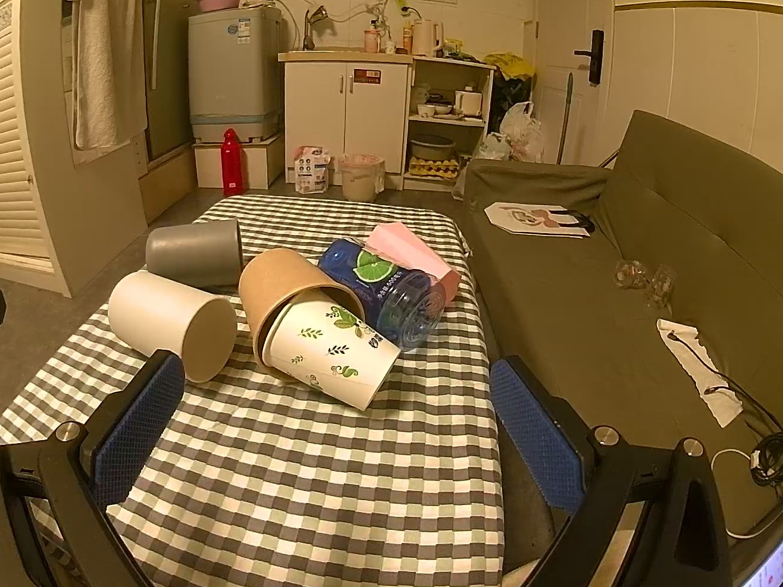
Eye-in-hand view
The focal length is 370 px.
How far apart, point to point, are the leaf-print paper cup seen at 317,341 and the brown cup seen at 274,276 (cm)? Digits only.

6.5

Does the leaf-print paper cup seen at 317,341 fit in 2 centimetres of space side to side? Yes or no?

no

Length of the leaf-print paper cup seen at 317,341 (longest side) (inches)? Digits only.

3.3

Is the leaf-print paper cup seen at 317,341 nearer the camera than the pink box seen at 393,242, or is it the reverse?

leaf-print paper cup

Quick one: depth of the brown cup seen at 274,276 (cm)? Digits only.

27.5

